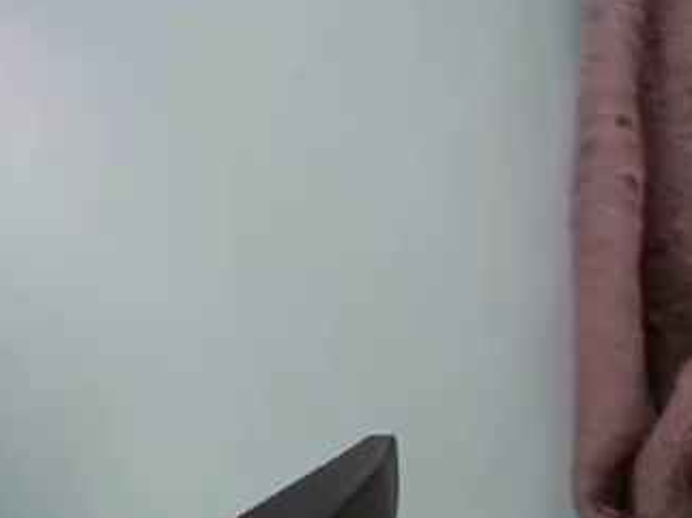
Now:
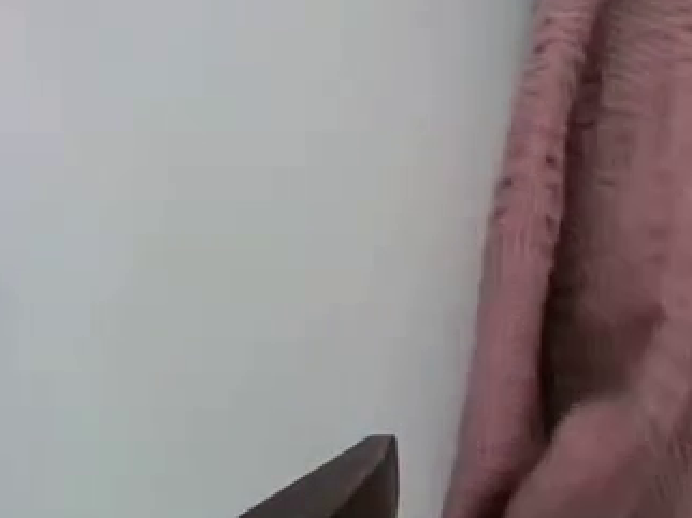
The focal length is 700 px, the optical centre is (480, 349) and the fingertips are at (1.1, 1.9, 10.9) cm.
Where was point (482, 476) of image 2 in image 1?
[603, 439]
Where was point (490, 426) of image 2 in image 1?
[603, 390]
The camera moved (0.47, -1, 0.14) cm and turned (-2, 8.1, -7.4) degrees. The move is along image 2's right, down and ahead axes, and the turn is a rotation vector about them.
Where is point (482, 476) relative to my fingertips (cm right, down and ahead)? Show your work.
Same point in image 1: (603, 439)
Lens distortion: small
Without the rotation = (603, 439) rotated by (2, -8.1, 7.4) degrees = (492, 422)
Parallax in y = 422 - 476 = -54 px
Pixels from centre = 422 - 349 = 73 px
Depth = (focal length * move down - pixels from centre * move ahead) / parallax = (700 * (-1) - 73 * 0.14) / (-54) = (-700 - 10.22) / (-54) = -710.22 / (-54) = 13.2 cm
Right of the camera = (x - centre x) * depth / focal length = (482 - 480) * 13.2 / 700 = 0.0 cm
Down from the camera = (y - centre y) * depth / focal length = (476 - 349) * 13.2 / 700 = 2.4 cm
Offset = (right, down, depth) - fingertips = (0.0, 2.4, 13.2) - (1.1, 1.9, 10.9) = (-1.1, 0.5, 2.3) cm
Between the fingers? no
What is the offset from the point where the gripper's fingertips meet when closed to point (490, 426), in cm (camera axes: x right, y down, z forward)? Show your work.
Same point in image 1: (603, 390)
Lens distortion: small
Without the rotation = (603, 390) rotated by (2, -8.1, 7.4) degrees = (498, 374)
Parallax in y = 374 - 426 = -52 px
Pixels from centre = 374 - 349 = 25 px
Depth = (focal length * move down - pixels from centre * move ahead) / parallax = (700 * (-1) - 25 * 0.14) / (-52) = (-700 - 3.5) / (-52) = -703.5 / (-52) = 13.5 cm
Right of the camera = (x - centre x) * depth / focal length = (490 - 480) * 13.5 / 700 = 0.2 cm
Down from the camera = (y - centre y) * depth / focal length = (426 - 349) * 13.5 / 700 = 1.5 cm
Offset = (right, down, depth) - fingertips = (0.2, 1.5, 13.5) - (1.1, 1.9, 10.9) = (-0.9, -0.4, 2.6) cm
Between the fingers? no
